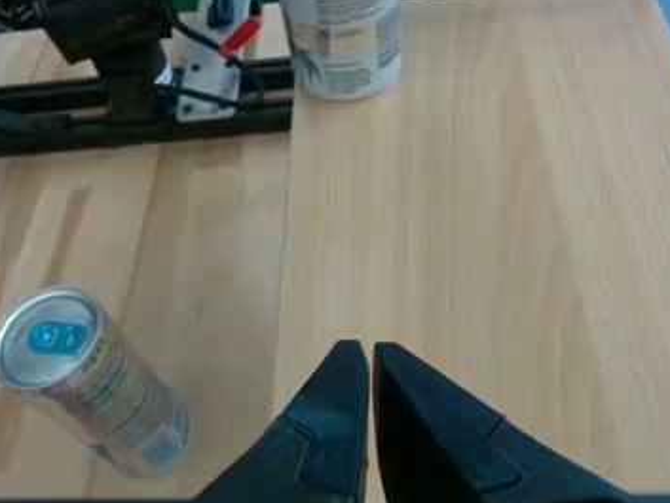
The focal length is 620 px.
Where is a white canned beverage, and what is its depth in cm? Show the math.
Location: (65, 359)
Opposite edges: (63, 426), (126, 340)
Span in pixels = √((126 − 63)² + (426 − 340)²) = 107 px
Real span ≈ 4.8 cm
Distance from the camera = focal length × real span ÷ span in pixels = 620 × 4.8 ÷ 107 = 27.8 cm
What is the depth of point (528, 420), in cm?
21.5
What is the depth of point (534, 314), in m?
0.24
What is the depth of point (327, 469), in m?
0.06
